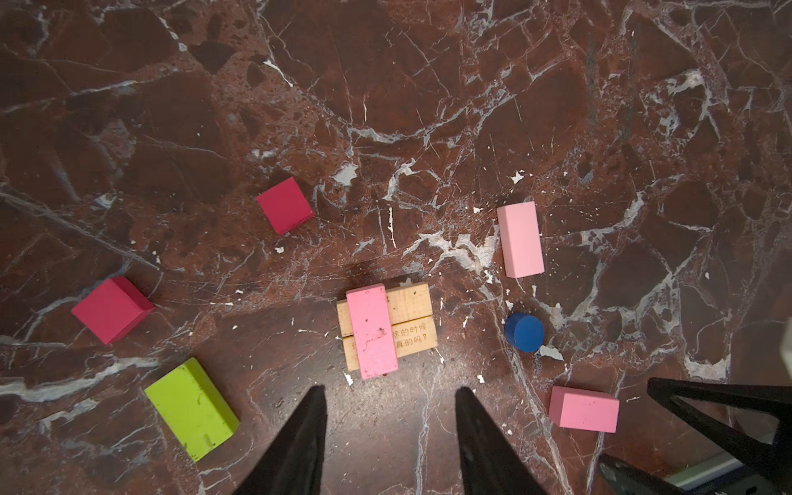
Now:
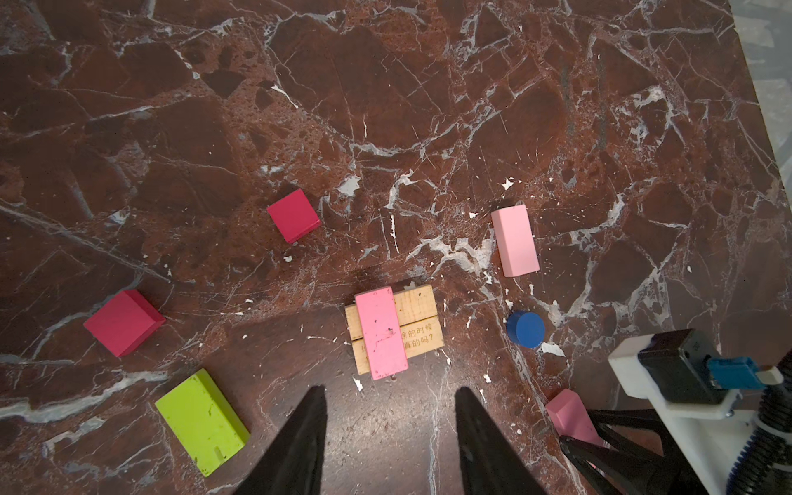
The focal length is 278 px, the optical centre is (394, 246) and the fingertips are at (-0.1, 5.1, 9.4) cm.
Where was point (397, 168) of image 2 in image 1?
[398, 156]
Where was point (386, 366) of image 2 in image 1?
[375, 365]
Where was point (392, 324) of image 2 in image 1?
[384, 323]
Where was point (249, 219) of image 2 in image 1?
[240, 207]
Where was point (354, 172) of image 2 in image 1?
[352, 159]
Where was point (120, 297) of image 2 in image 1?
[108, 284]
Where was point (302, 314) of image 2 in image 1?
[294, 307]
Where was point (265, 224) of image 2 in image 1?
[256, 213]
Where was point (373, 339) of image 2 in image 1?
[363, 338]
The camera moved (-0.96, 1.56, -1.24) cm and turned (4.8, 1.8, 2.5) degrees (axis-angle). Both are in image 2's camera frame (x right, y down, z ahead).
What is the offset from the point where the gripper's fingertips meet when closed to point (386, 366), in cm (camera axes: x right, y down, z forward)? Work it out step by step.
In image 1: (375, 365)
Lens distortion: small
With the camera's turn undone = (375, 365) rotated by (-4.8, -1.8, -2.5) degrees = (371, 395)
Shift in y = 395 - 366 = 29 px
Pixels from centre = 395 - 246 = 149 px
Depth = (focal length × move down - pixels from centre × move ahead) / shift = (278 × 1.56 - 149 × (-1.24)) / 29 = (433.68 - (-184.76)) / 29 = 618.44 / 29 = 21.3 cm
Right of the camera ≈ -0.6 cm
Down from the camera ≈ 8.5 cm
From the fingertips = (right, down, depth) - fingertips = (-0.6, 8.5, 21.3) - (-0.1, 5.1, 9.4) = (-0.5, 3.4, 11.9) cm
Would the fingertips close on that exact spot? no
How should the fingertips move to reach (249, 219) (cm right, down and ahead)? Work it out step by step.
In image 1: (240, 207)
Lens distortion: small
With the camera's turn undone = (240, 207) rotated by (-4.8, -1.8, -2.5) degrees = (228, 237)
Shift in x = 228 - 249 = -21 px
Pixels from centre = 228 - 394 = -166 px
Depth = (focal length × move right - pixels from centre × move ahead) / shift = (278 × (-0.96) - (-166) × (-1.24)) / (-21) = (-266.88 - 205.84) / (-21) = -472.72 / (-21) = 22.5 cm
Right of the camera = (x - centre x) × depth / focal length = (249 - 394) × 22.5 / 278 = -11.7 cm
Down from the camera = (y - centre y) × depth / focal length = (219 - 246) × 22.5 / 278 = -2.2 cm
From the fingertips = (right, down, depth) - fingertips = (-11.7, -2.2, 22.5) - (-0.1, 5.1, 9.4) = (-11.6, -7.3, 13.1) cm
Would the fingertips close on that exact spot? no
